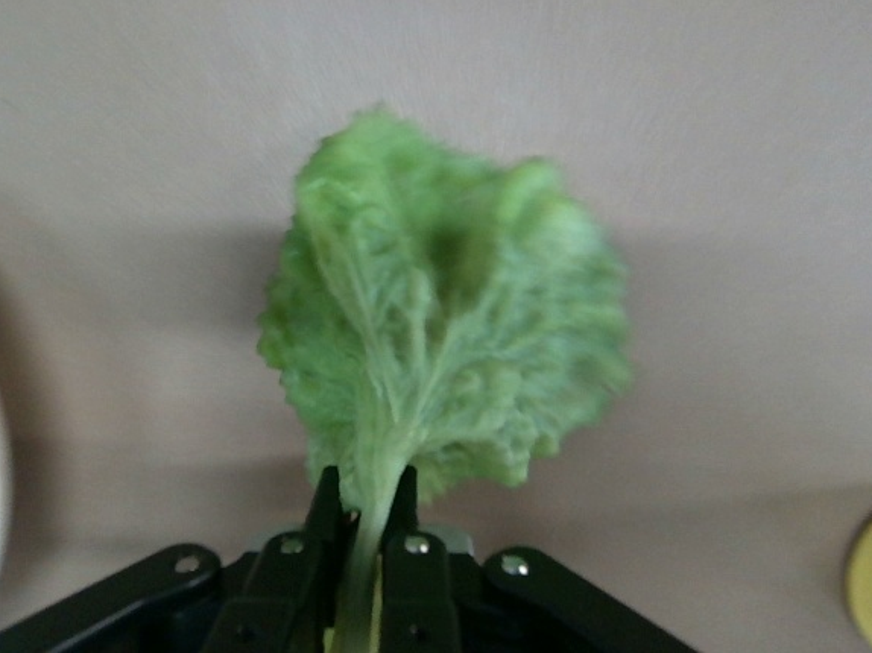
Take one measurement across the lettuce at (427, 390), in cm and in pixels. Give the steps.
True span ≈ 8.5 cm
Edge pixels: (283, 245), (518, 482)
Span in the image = √((518 - 283)² + (482 - 245)²) = 334 px
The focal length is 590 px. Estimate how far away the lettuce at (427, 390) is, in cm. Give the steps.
Distance from the camera = focal length · true span / span in the image = 590 · 8.5 / 334 = 15.0 cm
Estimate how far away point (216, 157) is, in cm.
16.7
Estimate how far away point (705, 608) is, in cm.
18.6
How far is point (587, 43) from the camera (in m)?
0.161
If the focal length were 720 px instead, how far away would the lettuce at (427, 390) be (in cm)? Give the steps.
Distance from the camera = focal length · true span / span in the image = 720 · 8.5 / 334 = 18.3 cm
